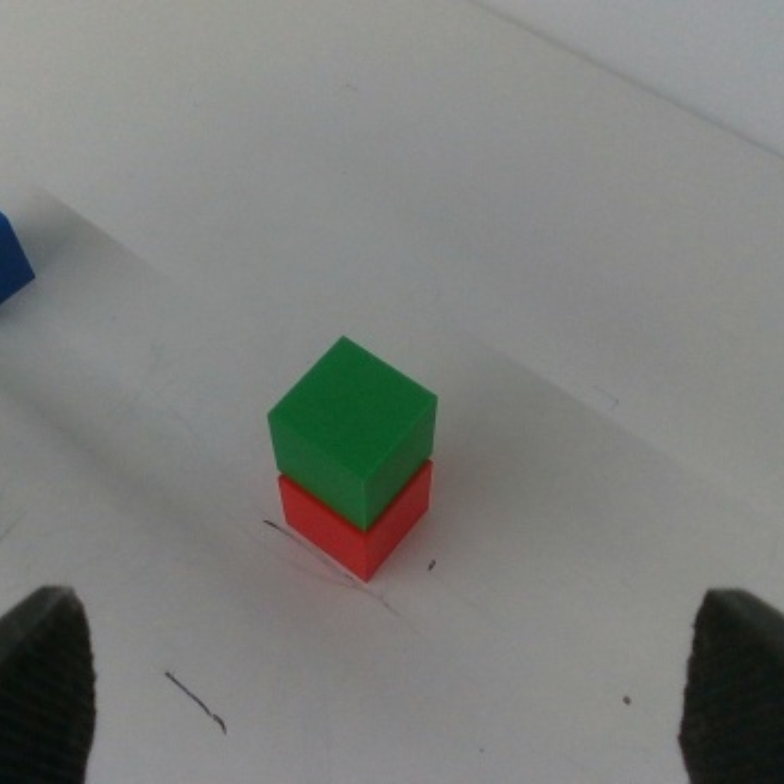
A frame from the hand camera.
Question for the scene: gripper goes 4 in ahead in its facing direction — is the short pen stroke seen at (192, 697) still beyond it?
Yep
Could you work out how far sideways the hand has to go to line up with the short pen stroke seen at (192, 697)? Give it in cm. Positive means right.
-7.4
